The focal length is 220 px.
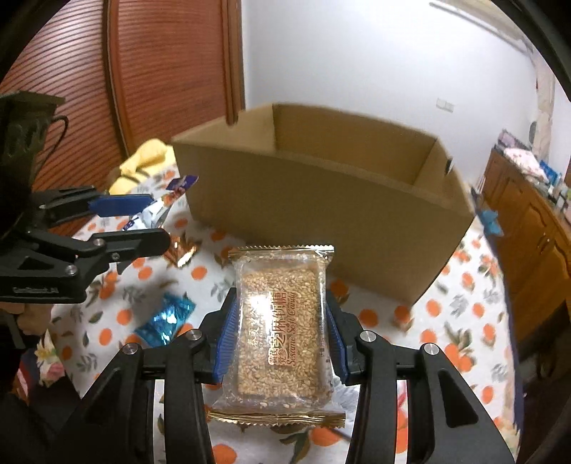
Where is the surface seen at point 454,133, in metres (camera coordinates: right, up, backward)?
(1.556, 0.919, -1.335)

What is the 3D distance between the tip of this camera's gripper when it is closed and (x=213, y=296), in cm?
10.8

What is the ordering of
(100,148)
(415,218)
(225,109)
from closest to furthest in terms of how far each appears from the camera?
(415,218)
(100,148)
(225,109)

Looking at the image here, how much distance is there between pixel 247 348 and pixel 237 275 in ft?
0.138

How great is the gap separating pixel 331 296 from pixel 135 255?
0.372 feet

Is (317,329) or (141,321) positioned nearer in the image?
(317,329)

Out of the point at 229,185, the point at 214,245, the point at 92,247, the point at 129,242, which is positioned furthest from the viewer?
the point at 214,245

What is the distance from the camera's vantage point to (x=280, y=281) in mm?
118

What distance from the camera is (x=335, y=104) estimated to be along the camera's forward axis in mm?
1701

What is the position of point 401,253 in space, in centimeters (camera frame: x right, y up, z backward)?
(10.0, -1.4, -16.1)

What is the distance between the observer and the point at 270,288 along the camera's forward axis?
0.379 ft

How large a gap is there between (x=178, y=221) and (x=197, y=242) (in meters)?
0.063

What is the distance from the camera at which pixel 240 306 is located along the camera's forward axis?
10.9cm

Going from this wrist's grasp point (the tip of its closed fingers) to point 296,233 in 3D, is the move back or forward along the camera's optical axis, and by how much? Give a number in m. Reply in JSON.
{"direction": "forward", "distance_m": 0.081}

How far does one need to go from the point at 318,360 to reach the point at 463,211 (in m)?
0.134

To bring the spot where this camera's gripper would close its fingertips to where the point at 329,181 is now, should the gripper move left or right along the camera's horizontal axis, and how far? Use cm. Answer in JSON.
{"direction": "right", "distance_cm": 3.5}

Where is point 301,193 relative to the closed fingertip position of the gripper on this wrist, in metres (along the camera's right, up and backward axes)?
(0.016, 0.071, -0.045)

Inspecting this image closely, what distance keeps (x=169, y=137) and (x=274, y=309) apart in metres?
1.015

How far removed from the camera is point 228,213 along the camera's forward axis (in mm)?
246

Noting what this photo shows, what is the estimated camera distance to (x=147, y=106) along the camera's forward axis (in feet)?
2.181

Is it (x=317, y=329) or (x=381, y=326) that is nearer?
(x=317, y=329)

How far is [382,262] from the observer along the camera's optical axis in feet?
0.585

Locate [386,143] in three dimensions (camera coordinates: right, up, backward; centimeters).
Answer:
(17.5, 15.2, -30.6)

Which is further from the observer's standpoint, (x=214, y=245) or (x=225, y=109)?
(x=225, y=109)

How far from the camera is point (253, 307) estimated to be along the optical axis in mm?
109

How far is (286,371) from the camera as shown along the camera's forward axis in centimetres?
8.7

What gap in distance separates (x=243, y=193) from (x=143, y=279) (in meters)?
0.158
